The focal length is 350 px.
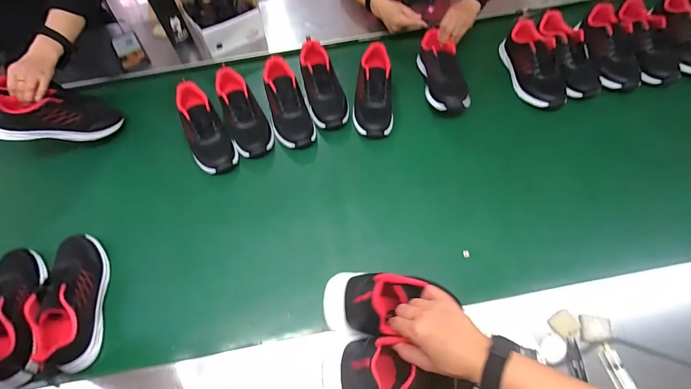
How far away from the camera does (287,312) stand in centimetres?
70.4

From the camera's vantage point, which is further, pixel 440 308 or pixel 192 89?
pixel 192 89

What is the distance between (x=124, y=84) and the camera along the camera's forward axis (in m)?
1.041

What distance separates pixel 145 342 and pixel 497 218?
745mm

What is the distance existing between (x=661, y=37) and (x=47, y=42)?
1571 mm

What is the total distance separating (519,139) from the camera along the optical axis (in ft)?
2.814

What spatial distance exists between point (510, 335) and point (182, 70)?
1121 millimetres

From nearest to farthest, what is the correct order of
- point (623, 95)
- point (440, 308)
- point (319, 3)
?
1. point (440, 308)
2. point (623, 95)
3. point (319, 3)

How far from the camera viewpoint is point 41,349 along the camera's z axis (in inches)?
24.41

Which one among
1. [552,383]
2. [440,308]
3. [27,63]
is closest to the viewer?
[552,383]

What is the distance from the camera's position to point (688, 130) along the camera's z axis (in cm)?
100.6

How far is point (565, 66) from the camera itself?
2.945 feet

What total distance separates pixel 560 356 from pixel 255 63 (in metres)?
1.066

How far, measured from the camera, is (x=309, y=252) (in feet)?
2.487

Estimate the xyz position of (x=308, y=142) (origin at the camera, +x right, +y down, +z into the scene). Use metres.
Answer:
(-0.092, -0.129, 0.865)

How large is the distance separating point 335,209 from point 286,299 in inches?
8.53

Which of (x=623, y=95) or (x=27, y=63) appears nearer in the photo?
(x=27, y=63)

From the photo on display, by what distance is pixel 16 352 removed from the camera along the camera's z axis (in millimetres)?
619

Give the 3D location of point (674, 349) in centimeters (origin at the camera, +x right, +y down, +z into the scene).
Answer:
(73.9, 34.8, 82.3)

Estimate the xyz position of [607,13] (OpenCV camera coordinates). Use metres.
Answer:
(0.687, -0.475, 0.945)

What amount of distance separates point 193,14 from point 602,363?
1223 millimetres

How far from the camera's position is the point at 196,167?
871mm

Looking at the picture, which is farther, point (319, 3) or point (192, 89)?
point (319, 3)
